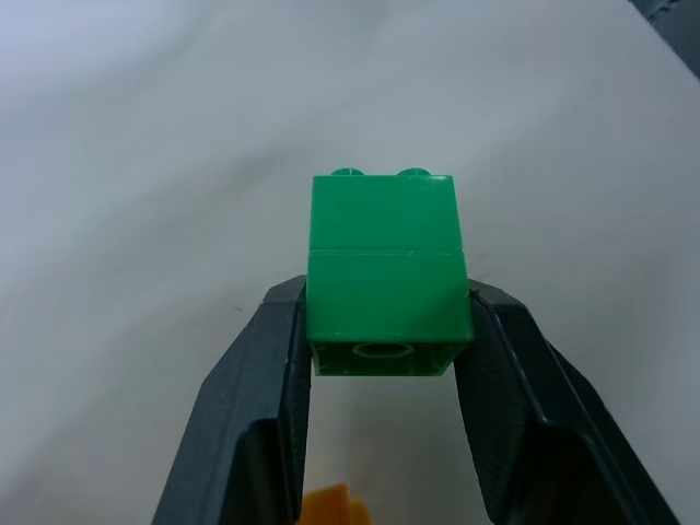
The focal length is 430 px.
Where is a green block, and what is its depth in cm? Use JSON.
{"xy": [387, 284], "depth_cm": 8.3}
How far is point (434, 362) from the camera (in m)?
0.088
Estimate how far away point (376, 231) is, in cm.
8.9
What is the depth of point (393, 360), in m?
0.088
